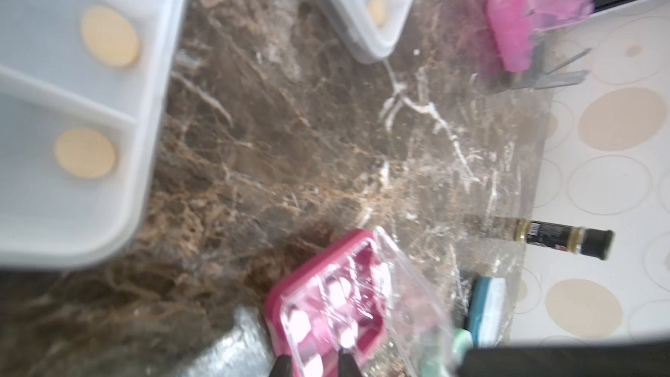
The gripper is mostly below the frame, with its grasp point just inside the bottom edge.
Project the fingertip-to-pink box at column 326, row 307 vector onto the approach axis: how long is it?
Options: 7.2 centimetres | 34.4 centimetres | 15.8 centimetres | 3.3 centimetres
3.3 centimetres
